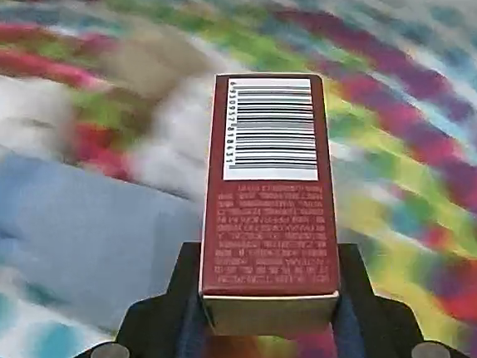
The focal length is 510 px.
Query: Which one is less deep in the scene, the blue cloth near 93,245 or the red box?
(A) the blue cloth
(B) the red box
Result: (B)
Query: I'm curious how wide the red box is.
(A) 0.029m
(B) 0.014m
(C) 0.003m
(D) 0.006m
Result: (A)
